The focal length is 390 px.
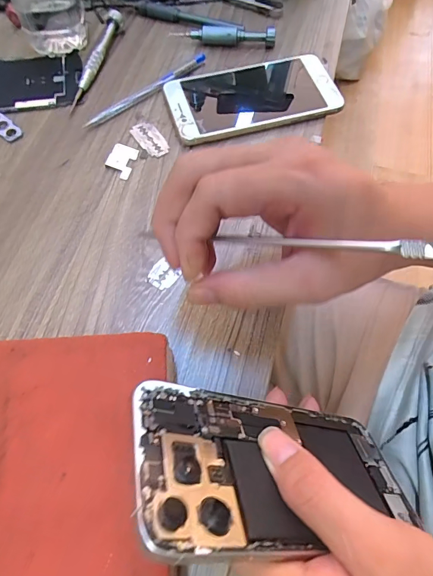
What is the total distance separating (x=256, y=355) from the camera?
0.857 feet

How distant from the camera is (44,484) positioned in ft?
0.623

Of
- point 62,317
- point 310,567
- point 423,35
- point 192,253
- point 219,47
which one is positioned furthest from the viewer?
point 423,35

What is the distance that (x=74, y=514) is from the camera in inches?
7.28

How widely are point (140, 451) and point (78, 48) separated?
15.72 inches

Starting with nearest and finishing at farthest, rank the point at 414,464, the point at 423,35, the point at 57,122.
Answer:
the point at 414,464, the point at 57,122, the point at 423,35

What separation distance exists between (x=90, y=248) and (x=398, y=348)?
308 millimetres

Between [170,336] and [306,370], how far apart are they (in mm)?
203

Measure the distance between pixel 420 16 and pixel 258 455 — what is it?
6.591ft

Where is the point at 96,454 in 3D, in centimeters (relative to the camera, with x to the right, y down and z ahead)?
(-6.1, 8.5, 19.7)

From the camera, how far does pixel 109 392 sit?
209 millimetres

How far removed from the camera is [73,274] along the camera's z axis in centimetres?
28.5

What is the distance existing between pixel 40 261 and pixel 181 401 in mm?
169

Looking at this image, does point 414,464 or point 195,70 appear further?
point 195,70

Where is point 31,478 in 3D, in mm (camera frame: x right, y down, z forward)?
(-91, 94, 191)

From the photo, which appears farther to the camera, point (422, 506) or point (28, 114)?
point (28, 114)

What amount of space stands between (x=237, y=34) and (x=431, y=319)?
13.85 inches

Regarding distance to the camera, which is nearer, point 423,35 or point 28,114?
point 28,114

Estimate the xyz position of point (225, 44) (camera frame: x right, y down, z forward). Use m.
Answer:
(0.009, -0.249, 0.395)

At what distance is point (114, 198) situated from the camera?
314 mm

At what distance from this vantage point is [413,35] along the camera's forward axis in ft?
5.020

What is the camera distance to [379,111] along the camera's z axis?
4.625ft

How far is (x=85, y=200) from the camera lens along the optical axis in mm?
313
